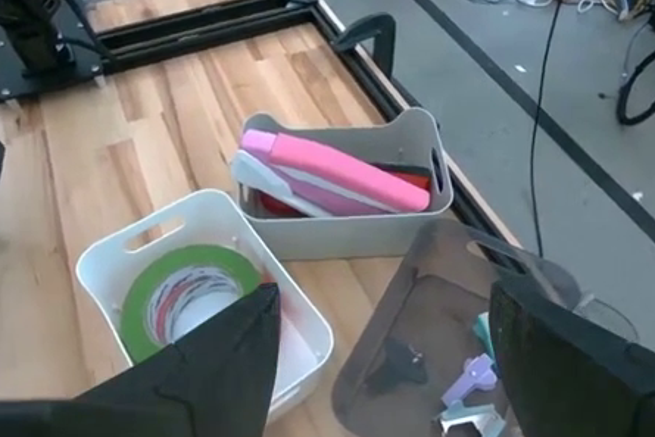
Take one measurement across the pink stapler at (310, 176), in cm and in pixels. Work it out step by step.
Real span ~ 14.5 cm
Edges: (242, 145), (391, 213)
Span in pixels = sqrt((391 - 242)**2 + (213 - 145)**2) = 164 px
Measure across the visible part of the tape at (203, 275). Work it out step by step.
Real span ~ 11.2 cm
Edges: (120, 330), (238, 253)
Span in pixels = sqrt((238 - 120)**2 + (330 - 253)**2) = 141 px
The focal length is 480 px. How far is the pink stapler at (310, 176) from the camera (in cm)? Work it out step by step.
Depth = focal length * real span / span in pixels = 480 * 14.5 / 164 = 42.4 cm
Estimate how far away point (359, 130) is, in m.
0.517
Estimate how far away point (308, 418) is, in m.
0.396
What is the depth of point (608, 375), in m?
0.066
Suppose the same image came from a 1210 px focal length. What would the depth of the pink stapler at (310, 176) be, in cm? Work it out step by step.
Depth = focal length * real span / span in pixels = 1210 * 14.5 / 164 = 107.0 cm
